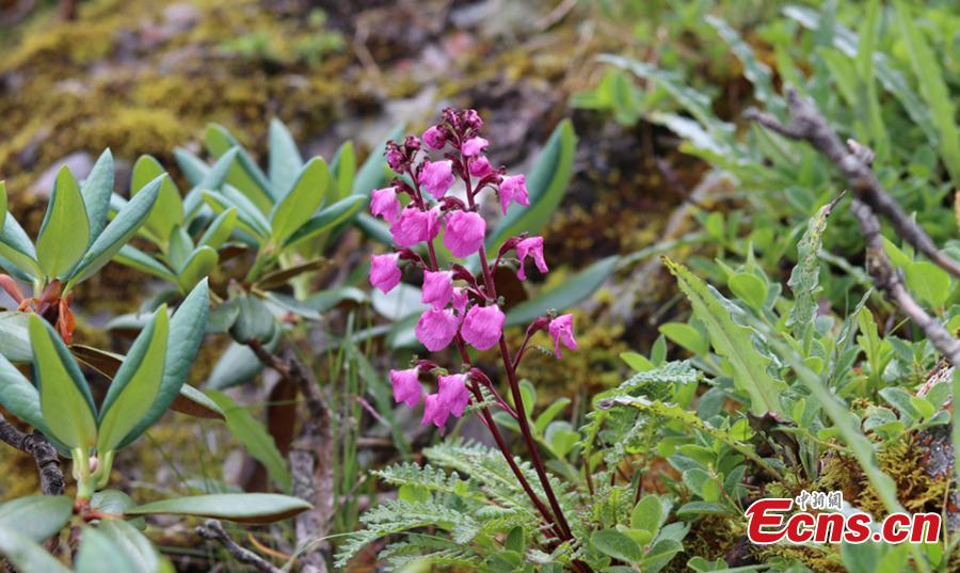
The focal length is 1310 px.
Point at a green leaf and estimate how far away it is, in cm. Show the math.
Pixel: (228, 506)
Opposite edges: (126, 512), (312, 506)
Size in pixels = √((312 − 126)² + (512 − 506)²) = 186 px
Real size ≈ 7.5 cm
Depth = focal length × real size / size in pixels = 1310 × 7.5 / 186 = 52.8 cm
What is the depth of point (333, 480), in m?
0.671
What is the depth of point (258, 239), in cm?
68.5
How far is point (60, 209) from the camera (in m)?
0.561
